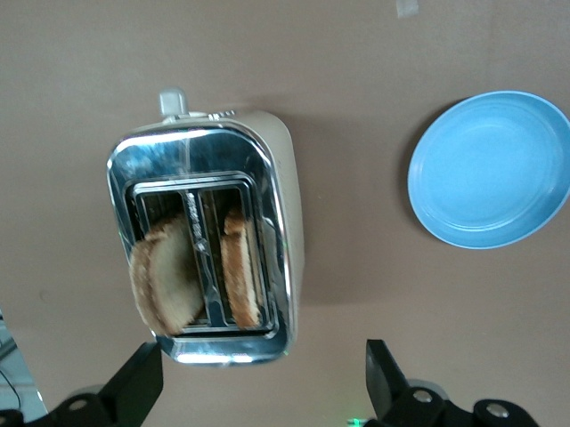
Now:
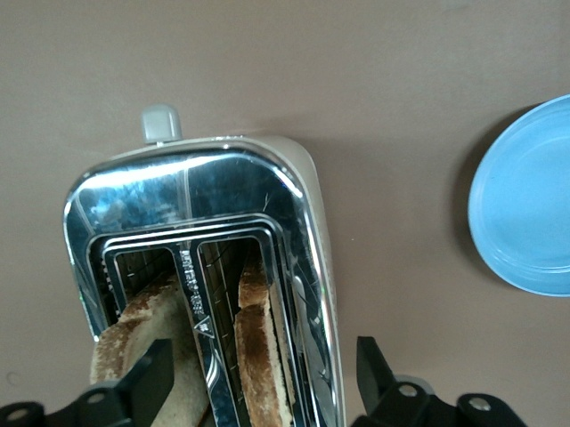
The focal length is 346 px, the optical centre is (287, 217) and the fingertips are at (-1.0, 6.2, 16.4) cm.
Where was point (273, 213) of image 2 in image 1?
[250, 172]
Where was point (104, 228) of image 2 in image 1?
[136, 176]
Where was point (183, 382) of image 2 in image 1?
[186, 286]
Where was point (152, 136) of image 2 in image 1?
[167, 111]
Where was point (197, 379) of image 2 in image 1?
[195, 286]
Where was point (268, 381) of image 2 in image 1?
[241, 277]
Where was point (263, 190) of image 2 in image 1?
[243, 156]
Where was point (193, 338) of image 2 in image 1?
[193, 254]
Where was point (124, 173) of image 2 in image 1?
[149, 140]
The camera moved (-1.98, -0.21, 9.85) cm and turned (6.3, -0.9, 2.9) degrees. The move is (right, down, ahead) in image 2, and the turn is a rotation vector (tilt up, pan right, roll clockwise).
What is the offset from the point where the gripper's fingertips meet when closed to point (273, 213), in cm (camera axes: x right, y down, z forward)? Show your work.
In image 1: (250, 172)
Lens distortion: small, but the point shifts too little to triangulate reliably
Depth ≈ 18.8 cm
Right of the camera = (x − centre x) × depth ÷ focal length = (273 − 287) × 18.8 ÷ 346 = -0.8 cm
Down from the camera = (y − centre y) × depth ÷ focal length = (213 − 217) × 18.8 ÷ 346 = -0.2 cm
From the fingertips = (right, down, depth) − fingertips = (-0.8, -0.2, 18.8) − (-1.0, 6.2, 16.4) = (0.2, -6.4, 2.4) cm
Is that point where the fingertips would close? no
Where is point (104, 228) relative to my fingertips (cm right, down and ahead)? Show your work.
In image 1: (136, 176)
Lens distortion: small
Corrected for the turn = (136, 176) rotated by (-6.3, 0.9, -2.9) degrees = (142, 222)
Shift in x = 142 − 104 = 38 px
Pixels from centre = 142 − 287 = -145 px
Depth = (focal length × move right − pixels from centre × move ahead) ÷ shift = (346 × (-1.98) − (-145) × 9.85) ÷ 38 = (-685.08 − (-1428.25)) ÷ 38 = 743.17 ÷ 38 = 19.6 cm
Right of the camera = (x − centre x) × depth ÷ focal length = (104 − 287) × 19.6 ÷ 346 = -10.4 cm
Down from the camera = (y − centre y) × depth ÷ focal length = (228 − 217) × 19.6 ÷ 346 = 0.6 cm
From the fingertips = (right, down, depth) − fingertips = (-10.4, 0.6, 19.6) − (-1.0, 6.2, 16.4) = (-9.4, -5.6, 3.2) cm
Is that point where the fingertips would close? no
